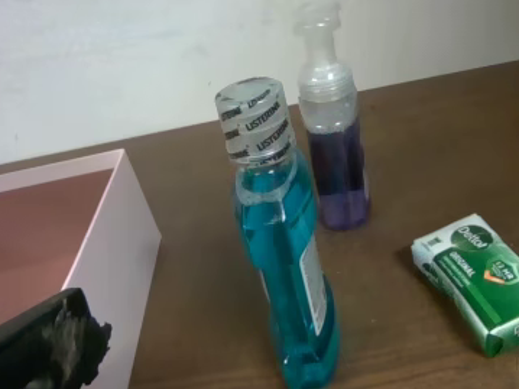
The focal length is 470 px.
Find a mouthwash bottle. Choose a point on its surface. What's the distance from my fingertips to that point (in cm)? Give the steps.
Where the fingertips would meet: at (314, 313), depth ~ 9.5 cm
Mouthwash bottle: at (272, 193), depth ~ 21.3 cm
Ahead = object depth - fingertip depth = 21.3 - 9.5 = 11.8 cm
Right of the fingertips ~ -1.9 cm
Down from the fingertips ~ -1.2 cm
Distance = sqrt(ahead**2 + right**2 + down**2) = sqrt(11.8**2 + (-1.9)**2 + (-1.2)**2) = 12.0 cm
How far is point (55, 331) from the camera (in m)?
0.083
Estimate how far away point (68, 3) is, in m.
0.550
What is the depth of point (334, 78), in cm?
33.5
